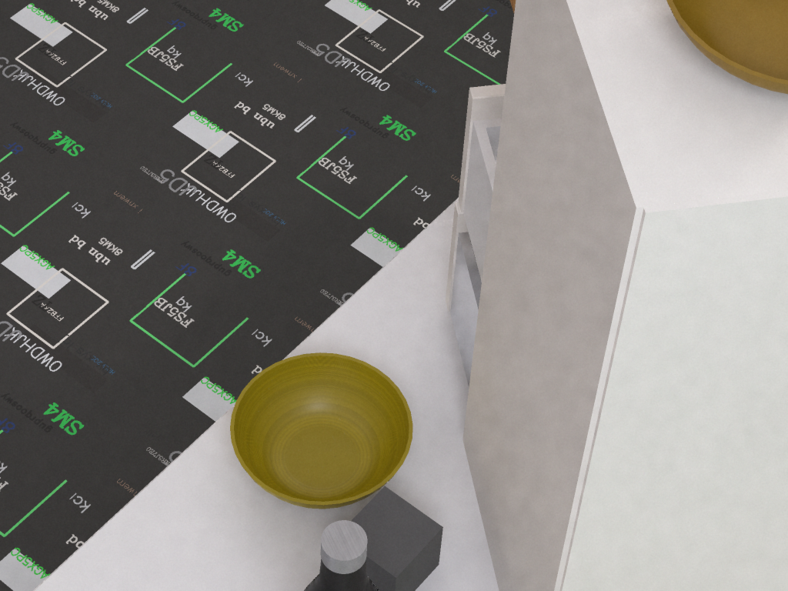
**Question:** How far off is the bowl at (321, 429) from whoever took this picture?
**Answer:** 1.54 m

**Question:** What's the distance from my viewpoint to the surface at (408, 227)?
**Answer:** 2.47 m

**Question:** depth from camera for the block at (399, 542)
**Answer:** 1.42 m

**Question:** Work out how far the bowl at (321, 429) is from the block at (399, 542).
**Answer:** 0.16 m

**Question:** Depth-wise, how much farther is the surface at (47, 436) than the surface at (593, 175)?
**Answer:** 1.23 m

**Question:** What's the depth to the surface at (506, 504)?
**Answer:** 1.38 m

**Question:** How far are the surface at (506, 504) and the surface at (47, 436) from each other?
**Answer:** 1.00 m

